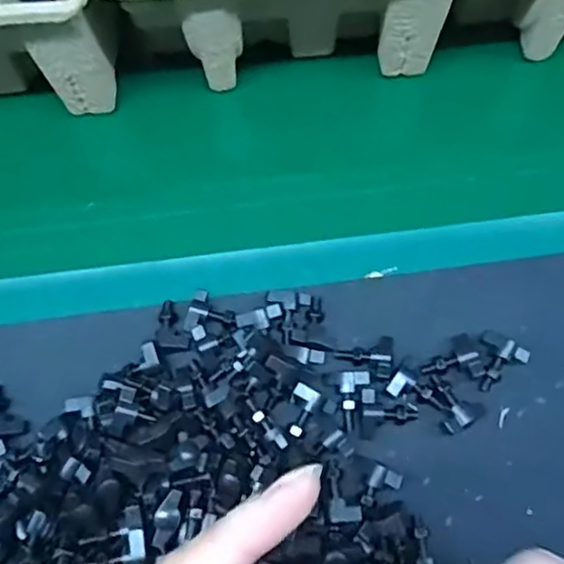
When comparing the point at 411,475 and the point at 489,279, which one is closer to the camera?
the point at 411,475

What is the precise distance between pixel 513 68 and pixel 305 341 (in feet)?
0.892

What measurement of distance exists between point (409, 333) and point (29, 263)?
26.8cm

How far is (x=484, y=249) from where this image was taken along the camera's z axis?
0.385 metres

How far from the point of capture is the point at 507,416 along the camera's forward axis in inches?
13.60

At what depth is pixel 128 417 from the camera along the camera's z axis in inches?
12.96

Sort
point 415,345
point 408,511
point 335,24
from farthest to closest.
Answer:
point 335,24 → point 415,345 → point 408,511

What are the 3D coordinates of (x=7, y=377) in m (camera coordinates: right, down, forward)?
(-0.157, 0.054, 0.362)

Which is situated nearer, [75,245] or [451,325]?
[451,325]

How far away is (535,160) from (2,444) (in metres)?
0.416

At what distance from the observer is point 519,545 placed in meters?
0.322

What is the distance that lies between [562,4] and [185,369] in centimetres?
33.4

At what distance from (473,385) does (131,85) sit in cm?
31.3

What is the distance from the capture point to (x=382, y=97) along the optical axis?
0.473 metres

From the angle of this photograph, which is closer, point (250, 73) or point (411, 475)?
point (411, 475)

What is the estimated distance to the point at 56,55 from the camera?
1.256 feet

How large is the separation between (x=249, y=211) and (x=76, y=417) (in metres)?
0.214

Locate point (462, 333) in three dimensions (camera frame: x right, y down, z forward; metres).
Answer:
(0.104, 0.029, 0.362)

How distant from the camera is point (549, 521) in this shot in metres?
0.327

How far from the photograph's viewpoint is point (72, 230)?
1.499ft

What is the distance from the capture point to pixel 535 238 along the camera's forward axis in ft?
1.250

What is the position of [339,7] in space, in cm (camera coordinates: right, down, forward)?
(4.0, -19.0, 42.0)

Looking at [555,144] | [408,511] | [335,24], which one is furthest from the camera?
[555,144]
